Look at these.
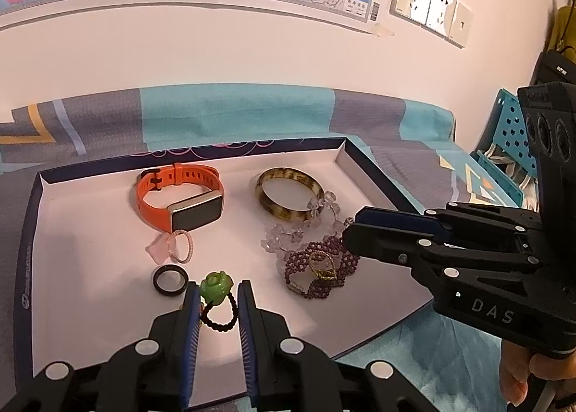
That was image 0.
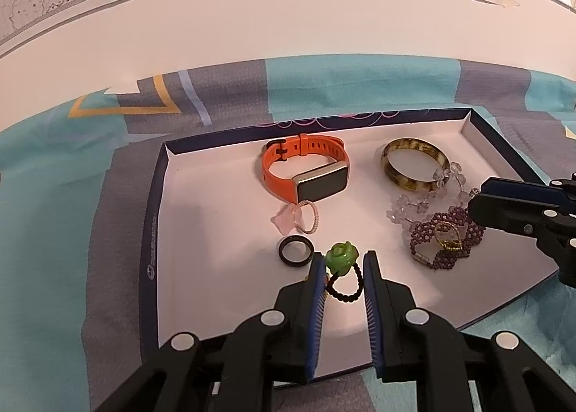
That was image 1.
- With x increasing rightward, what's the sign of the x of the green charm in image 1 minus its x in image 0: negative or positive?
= positive
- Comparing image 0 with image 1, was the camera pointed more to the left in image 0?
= no
